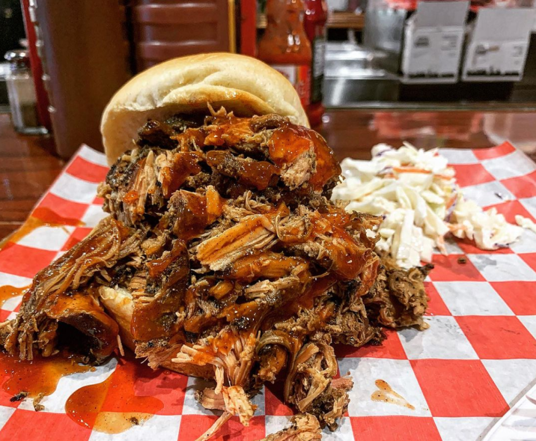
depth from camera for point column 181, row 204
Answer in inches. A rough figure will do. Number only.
12
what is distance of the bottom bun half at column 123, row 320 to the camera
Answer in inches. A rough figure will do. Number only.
13
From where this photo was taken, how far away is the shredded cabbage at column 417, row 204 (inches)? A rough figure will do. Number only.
17
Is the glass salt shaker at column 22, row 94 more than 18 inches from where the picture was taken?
yes
